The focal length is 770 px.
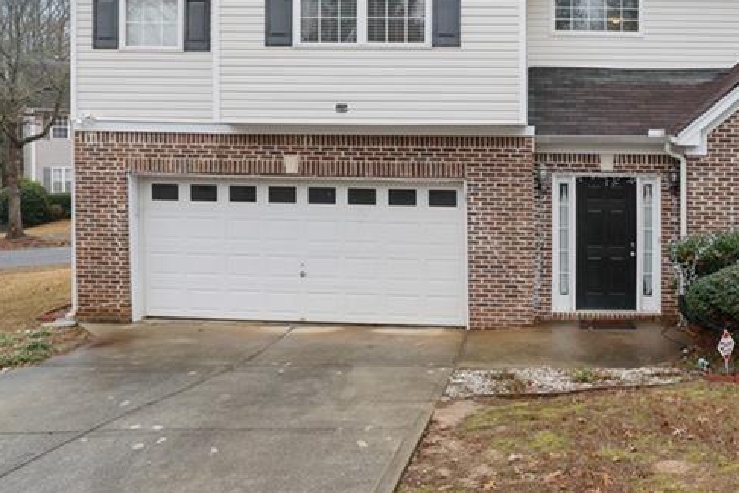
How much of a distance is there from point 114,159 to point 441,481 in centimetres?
865

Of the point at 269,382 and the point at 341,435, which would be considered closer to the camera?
the point at 341,435

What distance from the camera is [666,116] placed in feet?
35.8

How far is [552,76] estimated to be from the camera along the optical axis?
12.5 m

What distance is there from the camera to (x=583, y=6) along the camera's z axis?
41.6ft

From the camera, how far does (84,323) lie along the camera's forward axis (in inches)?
508

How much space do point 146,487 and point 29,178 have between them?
4672 centimetres

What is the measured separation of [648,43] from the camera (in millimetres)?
12441

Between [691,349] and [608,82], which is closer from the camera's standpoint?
[691,349]

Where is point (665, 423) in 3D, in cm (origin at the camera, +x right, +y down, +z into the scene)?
(246, 149, 621)

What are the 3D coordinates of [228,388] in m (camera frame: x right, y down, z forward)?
(-1.41, 1.47, 8.82)

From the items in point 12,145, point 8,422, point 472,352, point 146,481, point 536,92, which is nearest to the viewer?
point 146,481

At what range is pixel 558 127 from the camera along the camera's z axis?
36.3 feet

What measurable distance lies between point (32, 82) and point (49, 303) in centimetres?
2248

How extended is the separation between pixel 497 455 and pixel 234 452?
7.11 ft

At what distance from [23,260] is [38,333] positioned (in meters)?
17.2

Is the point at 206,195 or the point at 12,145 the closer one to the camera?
the point at 206,195

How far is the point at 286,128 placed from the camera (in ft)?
37.3

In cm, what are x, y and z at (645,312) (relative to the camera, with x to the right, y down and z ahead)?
(418, 102, 1121)

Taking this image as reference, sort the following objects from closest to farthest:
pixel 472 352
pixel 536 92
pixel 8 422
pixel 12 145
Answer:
pixel 8 422
pixel 472 352
pixel 536 92
pixel 12 145

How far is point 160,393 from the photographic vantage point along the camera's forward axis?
8.83 meters

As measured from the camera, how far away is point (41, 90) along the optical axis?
33947 millimetres

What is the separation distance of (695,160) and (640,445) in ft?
18.4
